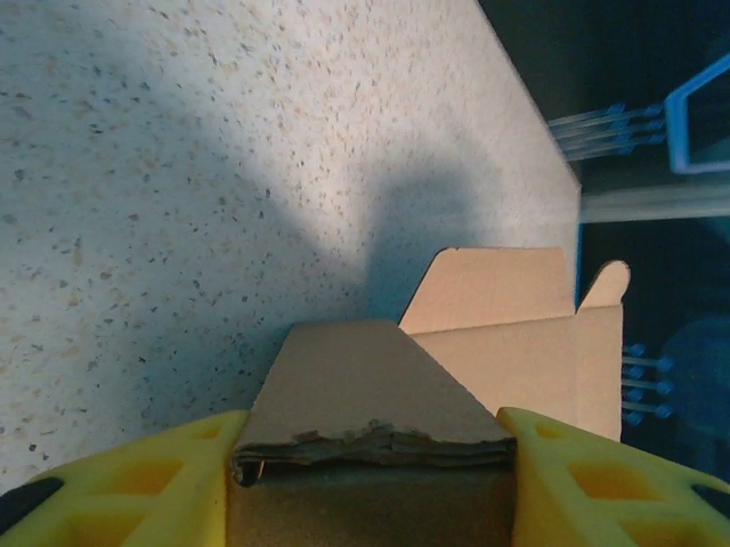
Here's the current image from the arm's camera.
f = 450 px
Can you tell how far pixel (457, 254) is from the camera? 24.4 centimeters.
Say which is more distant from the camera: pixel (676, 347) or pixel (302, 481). Pixel (676, 347).
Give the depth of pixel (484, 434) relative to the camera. 7.6 centimeters.
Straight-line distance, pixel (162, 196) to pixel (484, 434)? 15.0 centimeters.
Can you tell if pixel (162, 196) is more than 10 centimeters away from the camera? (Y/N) Y.
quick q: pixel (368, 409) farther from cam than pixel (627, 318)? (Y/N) N.
